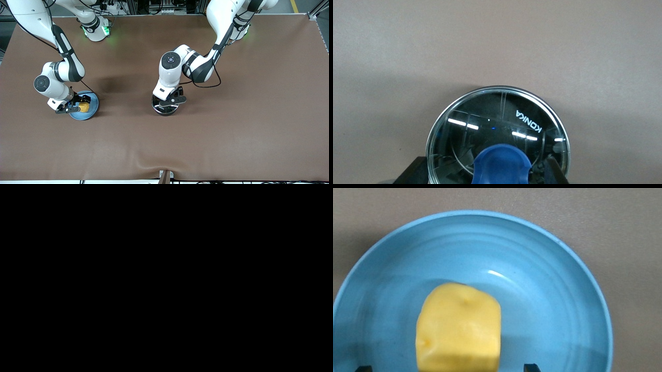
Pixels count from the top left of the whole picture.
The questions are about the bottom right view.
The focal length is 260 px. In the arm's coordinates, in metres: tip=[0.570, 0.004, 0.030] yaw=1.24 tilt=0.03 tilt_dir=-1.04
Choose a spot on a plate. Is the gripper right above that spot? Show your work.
Plate: pixel (550, 290)
Spot straight below the gripper: (448, 370)
Gap right in the picture ≈ 0.072 m
Gap up in the picture ≈ 0.047 m
Picture right, in the arm's axes = (cos(yaw), sin(yaw)) = (cos(1.24), sin(1.24)) = (0.325, 0.946)
Picture up, in the arm's axes = (-sin(yaw), cos(yaw)) = (-0.946, 0.325)
Move = gap right · picture right + gap up · picture up = 0.072 · (0.325, 0.946) + 0.047 · (-0.946, 0.325) = (-0.021, 0.083) m
Target = tip + move = (0.570, 0.004) + (-0.021, 0.083) = (0.549, 0.087) m
Length of the move = √((-0.021)² + 0.083²) = 0.086 m
Lined up (within 0.02 m)? 0.086 ≥ 0.02, so no
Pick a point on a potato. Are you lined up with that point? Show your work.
Potato: pixel (459, 344)
Spot straight below the gripper: (448, 370)
Gap right in the picture ≈ 0.008 m
Gap up in the picture ≈ 0.025 m
Picture right, in the arm's axes = (cos(yaw), sin(yaw)) = (cos(1.24), sin(1.24)) = (0.325, 0.946)
Picture up, in the arm's axes = (-sin(yaw), cos(yaw)) = (-0.946, 0.325)
Move = gap right · picture right + gap up · picture up = 0.008 · (0.325, 0.946) + 0.025 · (-0.946, 0.325) = (-0.021, 0.016) m
Target = tip + move = (0.570, 0.004) + (-0.021, 0.016) = (0.549, 0.020) m
Length of the move = √((-0.021)² + 0.016²) = 0.026 m
Lined up (within 0.02 m)? 0.026 ≥ 0.02, so no
